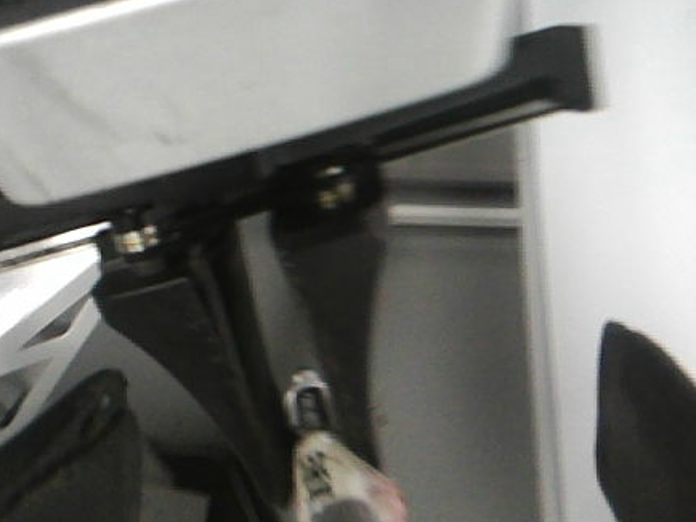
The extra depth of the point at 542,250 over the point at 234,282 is 0.361 m.
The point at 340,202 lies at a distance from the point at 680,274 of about 0.330 m.
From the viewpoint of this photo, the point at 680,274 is 0.438 m away.
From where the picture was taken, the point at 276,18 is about 0.084 m away.
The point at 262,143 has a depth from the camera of 0.097 m.
